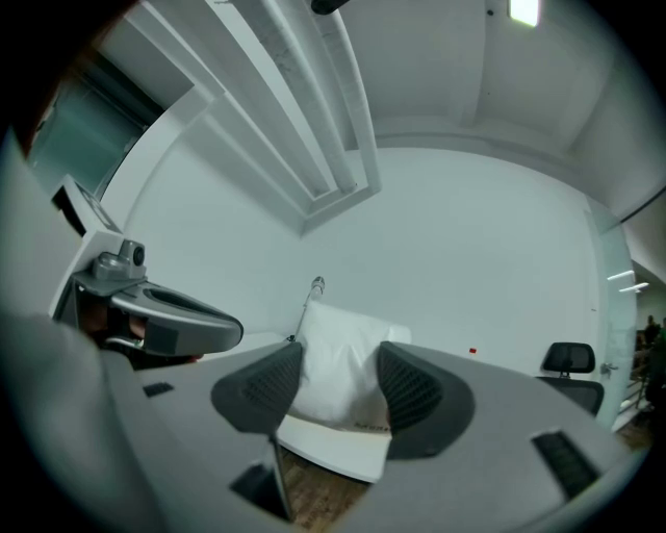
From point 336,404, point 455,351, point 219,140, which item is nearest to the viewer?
point 336,404

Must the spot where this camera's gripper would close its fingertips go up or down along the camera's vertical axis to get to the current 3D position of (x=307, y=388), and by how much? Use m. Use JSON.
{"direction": "down", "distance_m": 0.039}

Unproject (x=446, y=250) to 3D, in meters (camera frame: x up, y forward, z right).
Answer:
(0.080, 0.774, 0.622)

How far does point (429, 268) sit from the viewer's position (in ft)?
2.574

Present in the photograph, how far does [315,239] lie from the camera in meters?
1.086

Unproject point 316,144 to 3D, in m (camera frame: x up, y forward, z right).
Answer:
(0.814, 0.906, -0.129)

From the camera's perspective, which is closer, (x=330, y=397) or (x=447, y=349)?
(x=330, y=397)

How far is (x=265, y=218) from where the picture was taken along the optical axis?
0.853 metres

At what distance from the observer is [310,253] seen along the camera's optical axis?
106.8cm

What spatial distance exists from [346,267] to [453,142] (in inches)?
63.58

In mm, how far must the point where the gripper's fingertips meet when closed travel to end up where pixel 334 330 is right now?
11

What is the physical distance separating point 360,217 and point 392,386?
1.022 m

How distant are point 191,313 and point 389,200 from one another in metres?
1.109

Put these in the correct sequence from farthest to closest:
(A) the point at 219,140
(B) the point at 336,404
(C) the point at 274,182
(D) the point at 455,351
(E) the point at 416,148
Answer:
(E) the point at 416,148 → (C) the point at 274,182 → (D) the point at 455,351 → (A) the point at 219,140 → (B) the point at 336,404

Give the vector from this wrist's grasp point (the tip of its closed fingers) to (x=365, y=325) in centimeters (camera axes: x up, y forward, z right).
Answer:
(0.5, 1.3, 3.1)

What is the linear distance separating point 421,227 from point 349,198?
1.798ft

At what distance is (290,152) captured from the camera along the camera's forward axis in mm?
891

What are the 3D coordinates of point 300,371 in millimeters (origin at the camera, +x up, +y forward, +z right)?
(-79, 102, -26)

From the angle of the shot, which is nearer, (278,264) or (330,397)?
(330,397)

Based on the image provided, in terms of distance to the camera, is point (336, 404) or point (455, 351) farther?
point (455, 351)

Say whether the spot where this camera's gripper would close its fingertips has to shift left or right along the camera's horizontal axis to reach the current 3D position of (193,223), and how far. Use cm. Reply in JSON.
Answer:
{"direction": "left", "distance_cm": 58.9}

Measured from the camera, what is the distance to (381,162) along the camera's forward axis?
1.098 meters

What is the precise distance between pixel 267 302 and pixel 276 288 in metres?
0.102

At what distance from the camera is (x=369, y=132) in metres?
0.645

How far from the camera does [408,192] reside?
0.952 m

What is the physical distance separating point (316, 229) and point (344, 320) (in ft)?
3.424

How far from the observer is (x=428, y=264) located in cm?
79.1
